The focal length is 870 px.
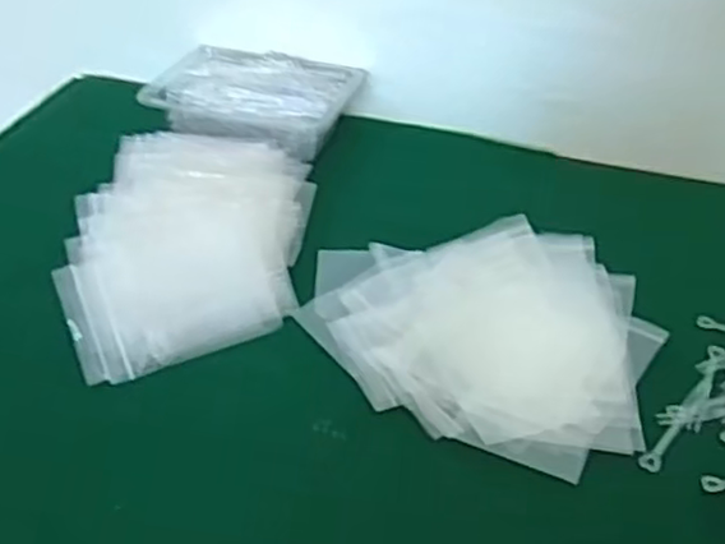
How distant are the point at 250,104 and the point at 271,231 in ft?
0.575

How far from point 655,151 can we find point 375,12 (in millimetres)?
352

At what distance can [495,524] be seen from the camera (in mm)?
507

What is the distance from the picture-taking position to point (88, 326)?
22.71 inches

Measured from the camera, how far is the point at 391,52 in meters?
1.001

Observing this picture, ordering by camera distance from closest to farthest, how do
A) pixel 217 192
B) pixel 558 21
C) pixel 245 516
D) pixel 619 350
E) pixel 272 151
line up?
1. pixel 245 516
2. pixel 619 350
3. pixel 217 192
4. pixel 272 151
5. pixel 558 21

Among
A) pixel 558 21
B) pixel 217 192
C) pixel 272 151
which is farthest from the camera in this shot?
pixel 558 21

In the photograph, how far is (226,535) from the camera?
0.518 metres

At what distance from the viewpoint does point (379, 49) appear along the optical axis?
99.9 cm

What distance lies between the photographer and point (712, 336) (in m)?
0.604

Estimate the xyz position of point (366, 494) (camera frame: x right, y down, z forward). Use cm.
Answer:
(0.3, 13.5, 52.4)

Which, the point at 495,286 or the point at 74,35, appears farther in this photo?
the point at 74,35

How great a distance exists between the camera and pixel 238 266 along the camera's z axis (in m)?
0.613

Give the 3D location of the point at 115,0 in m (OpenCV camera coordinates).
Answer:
(-0.265, -0.292, 0.948)

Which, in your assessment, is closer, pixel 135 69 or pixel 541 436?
pixel 541 436

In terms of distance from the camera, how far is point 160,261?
0.595m

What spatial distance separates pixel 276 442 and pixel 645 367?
249mm

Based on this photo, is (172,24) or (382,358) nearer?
(382,358)

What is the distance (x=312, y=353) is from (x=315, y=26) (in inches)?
20.27

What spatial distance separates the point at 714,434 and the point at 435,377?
179mm

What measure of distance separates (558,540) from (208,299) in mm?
277

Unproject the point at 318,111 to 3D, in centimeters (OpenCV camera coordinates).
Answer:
(-3.9, -14.1, 76.5)

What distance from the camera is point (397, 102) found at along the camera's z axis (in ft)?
3.331
